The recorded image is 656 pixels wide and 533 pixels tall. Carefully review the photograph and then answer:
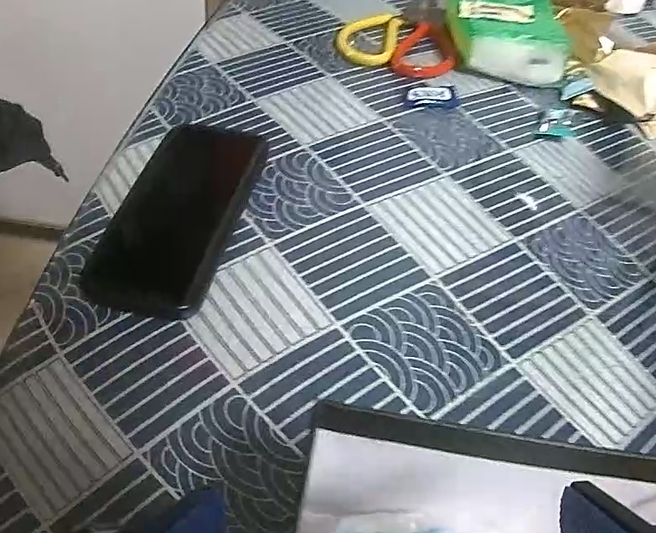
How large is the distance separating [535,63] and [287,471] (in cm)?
41.3

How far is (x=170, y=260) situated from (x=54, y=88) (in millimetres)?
750

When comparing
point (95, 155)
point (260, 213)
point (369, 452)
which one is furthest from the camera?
point (95, 155)

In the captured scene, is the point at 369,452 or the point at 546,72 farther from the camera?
the point at 546,72

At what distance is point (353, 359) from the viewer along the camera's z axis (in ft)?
1.126

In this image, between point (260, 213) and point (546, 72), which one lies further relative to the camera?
point (546, 72)

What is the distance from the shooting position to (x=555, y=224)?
42.7 cm

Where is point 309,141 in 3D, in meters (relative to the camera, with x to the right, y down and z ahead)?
(-0.015, -0.094, 0.463)

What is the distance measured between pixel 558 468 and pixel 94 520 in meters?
0.217

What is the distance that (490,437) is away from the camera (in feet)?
0.645

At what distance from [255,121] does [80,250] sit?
0.560 feet

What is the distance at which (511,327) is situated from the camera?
36.5 centimetres

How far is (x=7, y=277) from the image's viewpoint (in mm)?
1240

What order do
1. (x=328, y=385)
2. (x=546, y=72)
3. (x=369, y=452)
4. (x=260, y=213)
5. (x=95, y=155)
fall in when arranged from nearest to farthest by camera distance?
(x=369, y=452), (x=328, y=385), (x=260, y=213), (x=546, y=72), (x=95, y=155)

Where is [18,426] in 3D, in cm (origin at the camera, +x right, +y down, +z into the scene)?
(-16.9, 8.1, 30.1)

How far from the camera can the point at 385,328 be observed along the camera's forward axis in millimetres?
358

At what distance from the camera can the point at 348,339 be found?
0.352 m

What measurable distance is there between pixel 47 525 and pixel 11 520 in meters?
0.021

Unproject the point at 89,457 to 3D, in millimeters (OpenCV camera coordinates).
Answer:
(-125, 94, 294)

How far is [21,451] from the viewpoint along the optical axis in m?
0.292

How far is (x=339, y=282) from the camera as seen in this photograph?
0.377 m

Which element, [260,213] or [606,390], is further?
[260,213]

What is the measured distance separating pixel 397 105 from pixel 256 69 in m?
0.126
